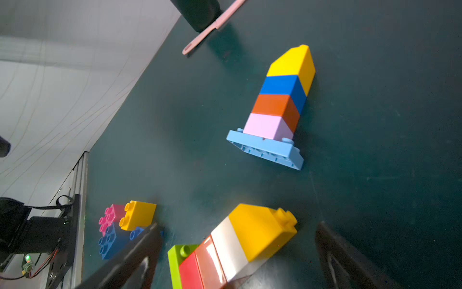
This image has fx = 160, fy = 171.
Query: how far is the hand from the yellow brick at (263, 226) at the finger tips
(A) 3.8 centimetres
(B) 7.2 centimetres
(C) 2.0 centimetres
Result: C
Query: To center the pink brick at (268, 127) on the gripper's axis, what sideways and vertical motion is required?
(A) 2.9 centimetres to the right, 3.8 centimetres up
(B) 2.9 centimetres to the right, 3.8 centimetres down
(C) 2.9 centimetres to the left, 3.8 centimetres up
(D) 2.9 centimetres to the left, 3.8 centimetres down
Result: A
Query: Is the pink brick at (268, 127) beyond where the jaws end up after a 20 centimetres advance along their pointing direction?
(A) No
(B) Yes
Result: A
